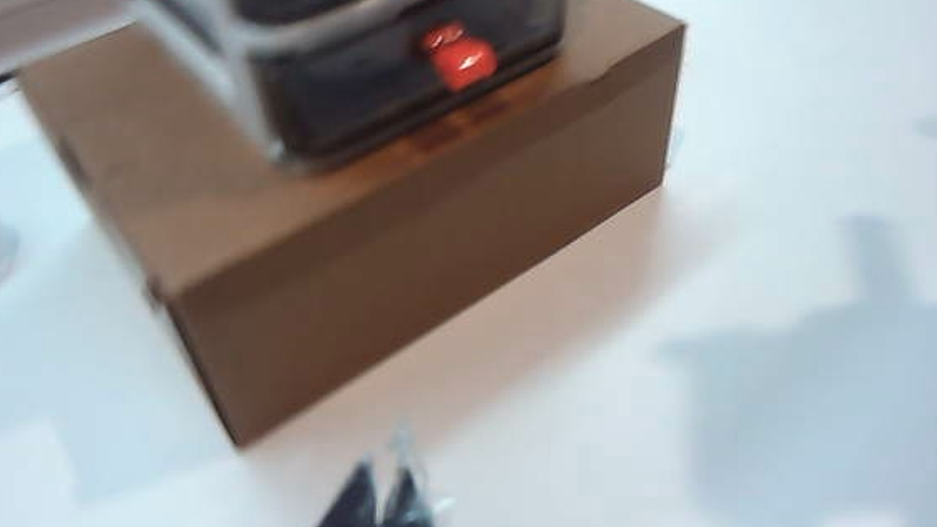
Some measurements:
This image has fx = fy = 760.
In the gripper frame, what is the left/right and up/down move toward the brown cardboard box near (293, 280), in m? left: 0.048 m and down: 0.072 m
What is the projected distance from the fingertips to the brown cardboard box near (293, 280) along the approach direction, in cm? around 14.5 cm
